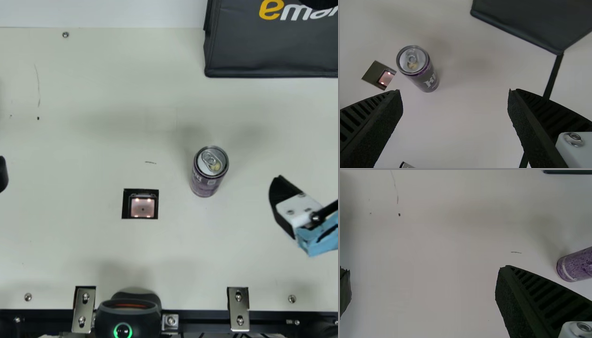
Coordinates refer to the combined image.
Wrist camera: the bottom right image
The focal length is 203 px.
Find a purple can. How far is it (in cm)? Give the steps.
Location: (584, 265)
Endpoints: (577, 251), (587, 278)
Apparent size = √((587 − 577)² + (278 − 251)²) = 29 px
Physical size ≈ 5.3 cm
Depth = focal length × physical size / apparent size = 203 × 5.3 / 29 = 37.1 cm
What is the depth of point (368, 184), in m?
0.426
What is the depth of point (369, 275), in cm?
37.8
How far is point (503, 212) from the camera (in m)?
0.447
